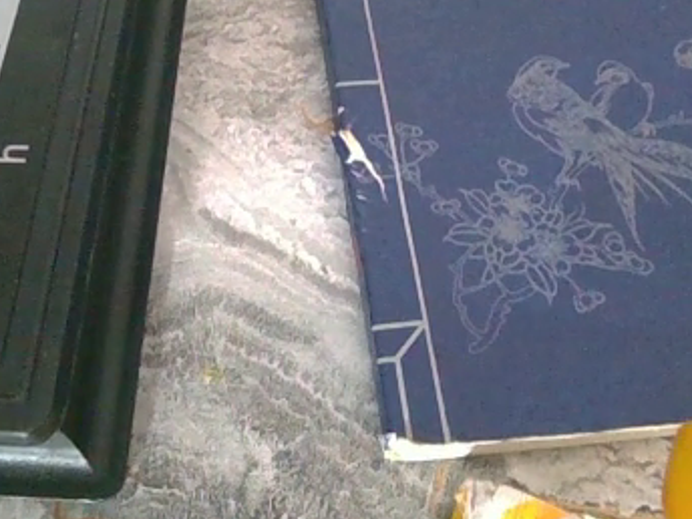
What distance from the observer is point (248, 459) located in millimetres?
130

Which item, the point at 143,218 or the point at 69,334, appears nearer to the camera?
the point at 69,334

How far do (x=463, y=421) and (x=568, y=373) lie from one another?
0.060 ft

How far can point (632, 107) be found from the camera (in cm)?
14.8

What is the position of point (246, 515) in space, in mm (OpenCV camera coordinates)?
(-16, 40, 127)

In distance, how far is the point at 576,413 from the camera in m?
0.13

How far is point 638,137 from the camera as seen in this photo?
0.15m

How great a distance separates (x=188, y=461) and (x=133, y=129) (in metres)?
0.06

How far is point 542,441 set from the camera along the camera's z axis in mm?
129

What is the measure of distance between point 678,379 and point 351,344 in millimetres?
51

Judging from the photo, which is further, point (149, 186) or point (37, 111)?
point (149, 186)

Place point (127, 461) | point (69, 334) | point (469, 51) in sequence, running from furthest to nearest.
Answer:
point (469, 51)
point (127, 461)
point (69, 334)

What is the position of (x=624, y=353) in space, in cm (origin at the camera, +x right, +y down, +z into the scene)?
(4.3, 1.4, 13.1)

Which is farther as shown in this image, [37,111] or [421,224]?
[421,224]

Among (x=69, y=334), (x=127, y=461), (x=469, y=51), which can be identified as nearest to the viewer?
(x=69, y=334)

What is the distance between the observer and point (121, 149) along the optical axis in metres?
0.13

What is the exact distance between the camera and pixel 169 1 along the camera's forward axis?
157 millimetres

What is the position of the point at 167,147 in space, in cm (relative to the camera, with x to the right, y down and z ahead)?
(-3.5, -2.2, 15.1)

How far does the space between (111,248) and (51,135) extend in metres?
0.02

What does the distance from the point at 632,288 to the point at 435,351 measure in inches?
1.33

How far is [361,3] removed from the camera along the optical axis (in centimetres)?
16.3

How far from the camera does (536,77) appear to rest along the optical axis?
0.15 metres

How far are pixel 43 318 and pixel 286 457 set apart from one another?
0.163 feet
